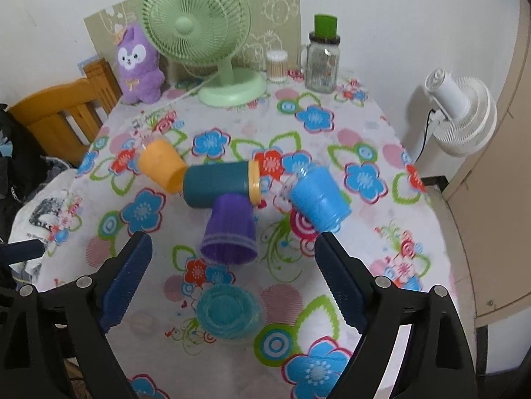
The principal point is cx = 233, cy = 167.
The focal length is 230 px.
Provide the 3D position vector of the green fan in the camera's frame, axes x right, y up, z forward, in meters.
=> (-0.059, 0.259, 0.303)
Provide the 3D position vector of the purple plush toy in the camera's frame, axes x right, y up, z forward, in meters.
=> (-0.235, 0.245, 0.516)
